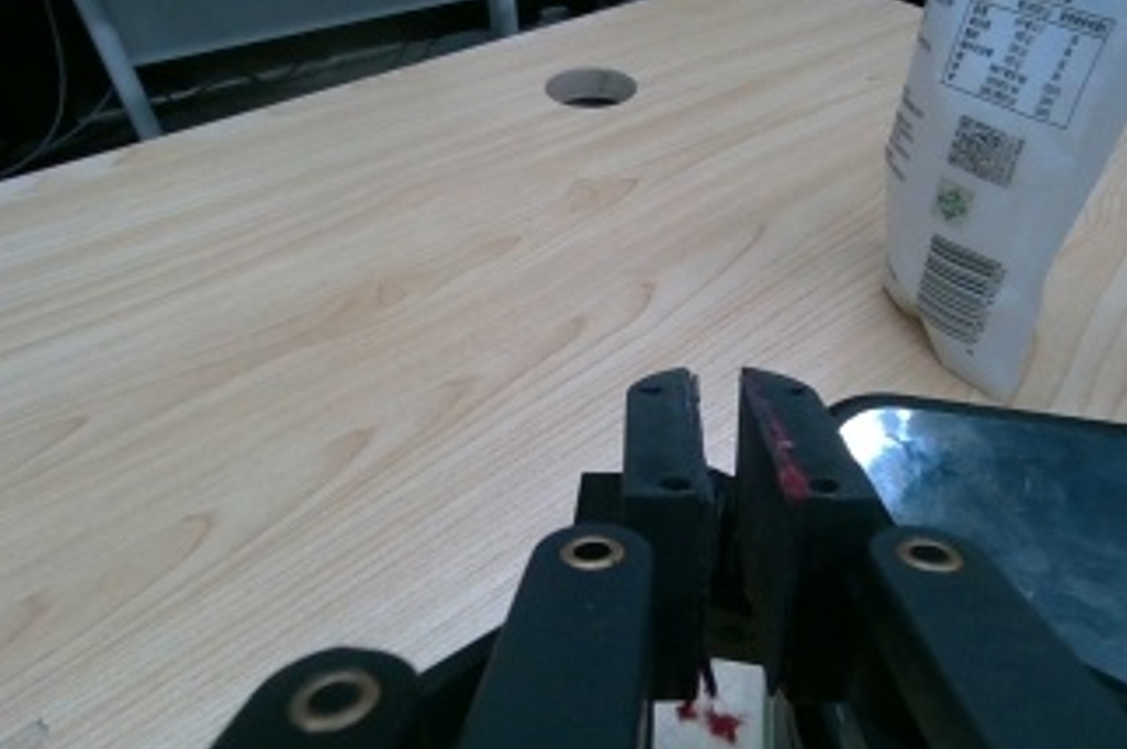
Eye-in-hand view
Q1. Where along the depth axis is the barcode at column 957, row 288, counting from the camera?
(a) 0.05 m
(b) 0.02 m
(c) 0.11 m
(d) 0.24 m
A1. d

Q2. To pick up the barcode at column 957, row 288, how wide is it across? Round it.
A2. 0.02 m

